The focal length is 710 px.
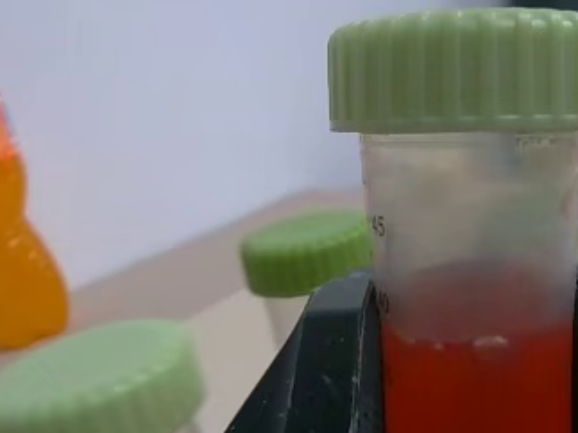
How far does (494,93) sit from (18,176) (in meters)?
0.519

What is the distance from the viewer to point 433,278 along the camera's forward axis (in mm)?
76

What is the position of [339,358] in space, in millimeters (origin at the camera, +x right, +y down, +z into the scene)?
(5, 15, 72)

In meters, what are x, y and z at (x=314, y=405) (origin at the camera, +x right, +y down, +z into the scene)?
(0.002, 0.018, 0.067)

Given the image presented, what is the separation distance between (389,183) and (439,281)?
0.040ft

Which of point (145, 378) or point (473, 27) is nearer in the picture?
point (473, 27)

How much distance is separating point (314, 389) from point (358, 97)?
0.031m

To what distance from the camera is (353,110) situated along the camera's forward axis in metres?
0.076

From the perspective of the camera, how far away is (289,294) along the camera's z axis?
6.82 inches

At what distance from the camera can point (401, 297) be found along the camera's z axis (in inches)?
3.13

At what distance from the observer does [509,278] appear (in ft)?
0.239

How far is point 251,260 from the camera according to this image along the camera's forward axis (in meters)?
0.176

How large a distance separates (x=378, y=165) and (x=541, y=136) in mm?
18

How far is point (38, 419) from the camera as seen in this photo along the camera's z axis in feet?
0.383

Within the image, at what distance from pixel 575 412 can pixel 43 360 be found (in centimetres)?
9.1

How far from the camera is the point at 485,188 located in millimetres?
71

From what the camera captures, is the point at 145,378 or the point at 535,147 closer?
the point at 535,147

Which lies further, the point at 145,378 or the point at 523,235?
the point at 145,378

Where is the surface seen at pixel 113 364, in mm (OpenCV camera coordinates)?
(-28, 25, 122)

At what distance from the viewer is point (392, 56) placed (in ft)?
0.233

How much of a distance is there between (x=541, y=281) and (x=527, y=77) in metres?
0.022
